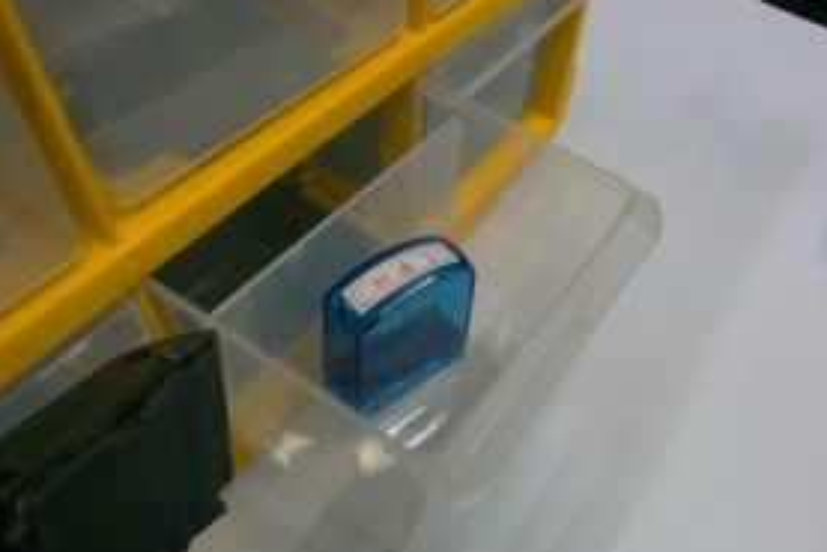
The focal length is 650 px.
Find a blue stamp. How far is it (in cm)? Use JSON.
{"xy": [398, 323], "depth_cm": 20.2}
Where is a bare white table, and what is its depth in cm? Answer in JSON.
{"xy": [750, 469], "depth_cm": 27.0}
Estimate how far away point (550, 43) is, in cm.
32.2
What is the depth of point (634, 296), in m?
0.317
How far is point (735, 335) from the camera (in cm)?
31.2
